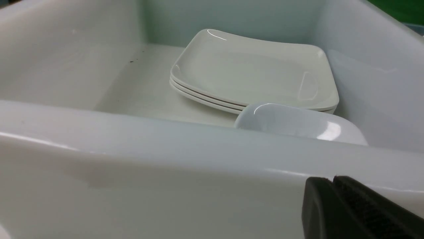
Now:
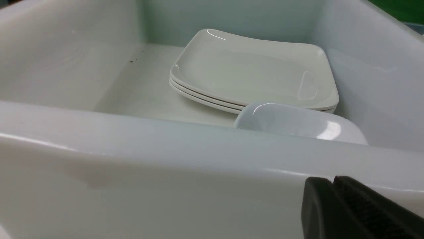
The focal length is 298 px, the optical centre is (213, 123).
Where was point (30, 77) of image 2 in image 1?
[32, 77]
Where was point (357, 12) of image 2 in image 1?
[358, 13]
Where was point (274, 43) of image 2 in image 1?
[275, 44]
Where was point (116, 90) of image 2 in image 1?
[117, 90]
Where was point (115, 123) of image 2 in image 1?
[116, 123]
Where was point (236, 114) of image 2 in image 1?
[237, 114]
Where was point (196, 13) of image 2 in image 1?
[197, 14]
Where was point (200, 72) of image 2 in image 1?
[201, 72]
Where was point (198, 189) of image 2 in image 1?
[199, 189]
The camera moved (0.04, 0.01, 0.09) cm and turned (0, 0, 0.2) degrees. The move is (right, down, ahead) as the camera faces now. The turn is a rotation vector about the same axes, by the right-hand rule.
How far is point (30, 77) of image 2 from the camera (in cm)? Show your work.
Match in image 1: (32, 77)
Lens distortion: small
Corrected for the turn = (32, 77) rotated by (0, 0, -0.2) degrees = (32, 78)
Shift in x = 32 - 30 = 2 px, too small to triangulate
Depth by eye ≈ 28.0 cm
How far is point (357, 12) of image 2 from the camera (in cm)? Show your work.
Match in image 1: (358, 13)
Lens distortion: small
Corrected for the turn = (358, 13) rotated by (0, 0, -0.2) degrees = (358, 12)
Shift in x = 358 - 357 = 1 px, too small to triangulate
Depth by eye ≈ 42.2 cm
